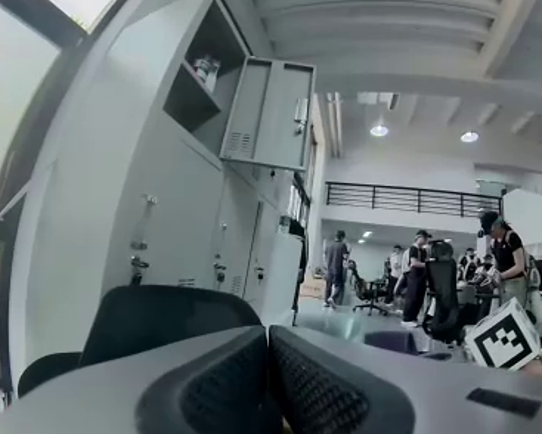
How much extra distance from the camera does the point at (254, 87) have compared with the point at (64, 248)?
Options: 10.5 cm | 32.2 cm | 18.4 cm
32.2 cm
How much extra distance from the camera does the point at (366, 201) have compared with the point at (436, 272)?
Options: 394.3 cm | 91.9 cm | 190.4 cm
394.3 cm
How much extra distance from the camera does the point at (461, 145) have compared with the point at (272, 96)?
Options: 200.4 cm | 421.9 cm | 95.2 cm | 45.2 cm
421.9 cm
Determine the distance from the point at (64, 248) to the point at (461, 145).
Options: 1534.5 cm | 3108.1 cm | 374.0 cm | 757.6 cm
757.6 cm
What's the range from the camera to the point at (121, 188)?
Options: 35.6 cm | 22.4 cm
35.6 cm
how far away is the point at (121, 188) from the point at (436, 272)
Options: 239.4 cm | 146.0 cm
239.4 cm
